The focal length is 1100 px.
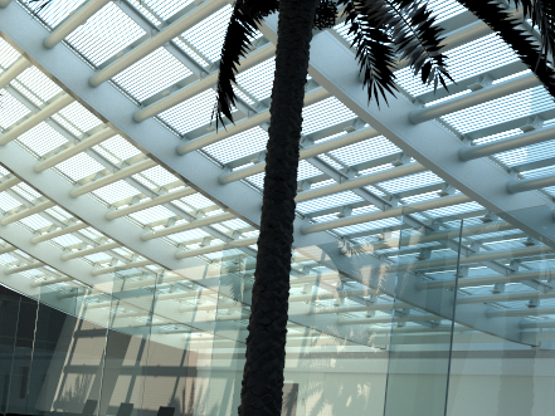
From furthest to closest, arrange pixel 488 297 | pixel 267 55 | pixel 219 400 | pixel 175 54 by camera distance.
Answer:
pixel 175 54 > pixel 267 55 > pixel 219 400 > pixel 488 297

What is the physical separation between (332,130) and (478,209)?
279 centimetres

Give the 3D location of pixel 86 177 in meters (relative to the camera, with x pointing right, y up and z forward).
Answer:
(-4.25, 0.63, 25.09)

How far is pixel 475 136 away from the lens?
15.6m

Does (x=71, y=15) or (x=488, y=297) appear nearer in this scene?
(x=488, y=297)

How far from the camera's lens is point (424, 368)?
744 cm

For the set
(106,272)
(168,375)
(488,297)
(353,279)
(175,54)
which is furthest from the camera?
(106,272)

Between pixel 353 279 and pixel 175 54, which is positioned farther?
pixel 175 54

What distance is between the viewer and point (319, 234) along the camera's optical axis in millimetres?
21337

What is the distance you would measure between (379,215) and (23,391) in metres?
6.53

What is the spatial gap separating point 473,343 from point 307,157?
10.5 m

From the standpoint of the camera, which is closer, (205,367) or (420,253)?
(420,253)

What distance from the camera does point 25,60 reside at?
795 inches

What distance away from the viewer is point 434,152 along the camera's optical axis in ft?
50.2

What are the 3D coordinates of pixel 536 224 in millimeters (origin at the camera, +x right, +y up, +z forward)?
(1674, -105, 7026)

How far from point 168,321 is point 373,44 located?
13.3 feet

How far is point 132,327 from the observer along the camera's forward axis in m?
12.5

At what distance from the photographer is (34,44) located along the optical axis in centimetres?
1914

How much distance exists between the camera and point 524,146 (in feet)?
47.3

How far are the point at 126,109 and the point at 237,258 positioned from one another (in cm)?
1022

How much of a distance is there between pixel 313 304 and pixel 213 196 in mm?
11138

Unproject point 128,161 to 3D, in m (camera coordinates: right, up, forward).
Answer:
(-3.01, 0.91, 22.88)

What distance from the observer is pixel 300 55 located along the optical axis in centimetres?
788
